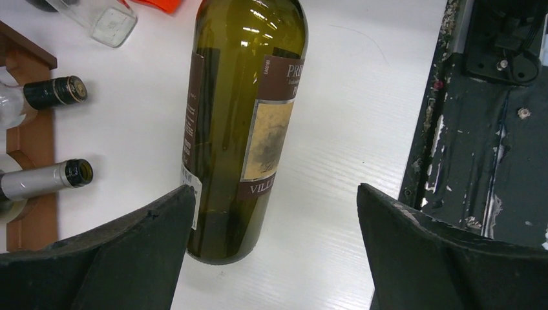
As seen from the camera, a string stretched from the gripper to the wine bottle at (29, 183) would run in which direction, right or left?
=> left
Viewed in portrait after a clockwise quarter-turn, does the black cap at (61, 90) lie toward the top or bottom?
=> top
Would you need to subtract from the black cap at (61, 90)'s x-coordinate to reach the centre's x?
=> no
